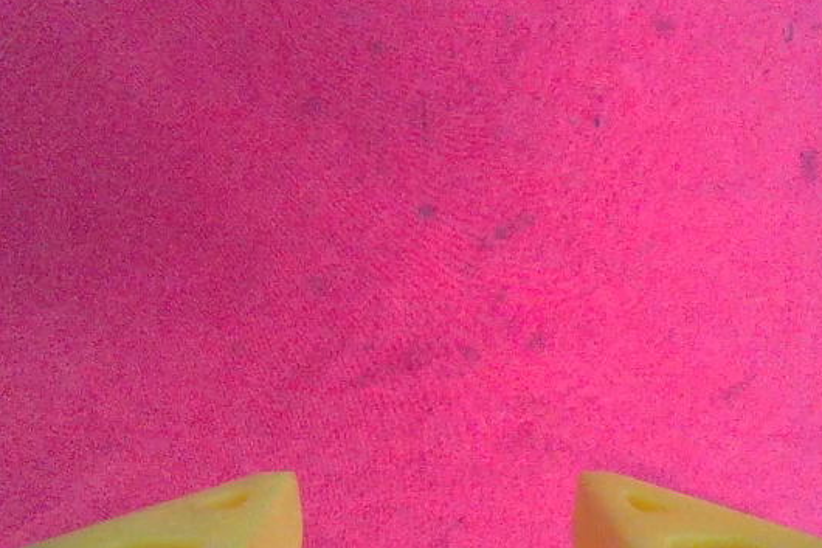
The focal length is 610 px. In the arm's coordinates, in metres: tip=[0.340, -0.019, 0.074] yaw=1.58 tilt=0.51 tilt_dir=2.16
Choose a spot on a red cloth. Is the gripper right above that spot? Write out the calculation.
Red cloth: at (436, 210)
Going straight down, the gripper lands at: (331, 385)
Gap right in the image ~ 0.027 m
Gap up in the image ~ 0.041 m
Image right, in the arm's axes = (cos(yaw), sin(yaw)) = (cos(1.58), sin(1.58)) = (-0.009, 1.000)
Image up, in the arm's axes = (-sin(yaw), cos(yaw)) = (-1.000, -0.009)
Move = gap right * image right + gap up * image up = 0.027 * (-0.009, 1.000) + 0.041 * (-1.000, -0.009) = (-0.041, 0.027) m
Goal = tip + move = (0.340, -0.019) + (-0.041, 0.027) = (0.299, 0.008) m
Distance to move = sqrt((-0.041)**2 + 0.027**2) = 0.049 m
Lined up (within 0.02 m)? 0.049 >= 0.02, so no
